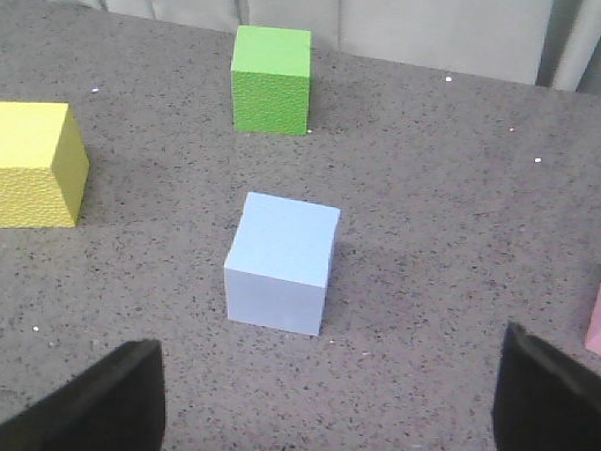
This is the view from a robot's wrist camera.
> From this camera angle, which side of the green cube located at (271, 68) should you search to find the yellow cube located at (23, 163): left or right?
Left.
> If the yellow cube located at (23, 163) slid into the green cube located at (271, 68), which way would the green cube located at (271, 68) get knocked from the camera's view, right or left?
Right.
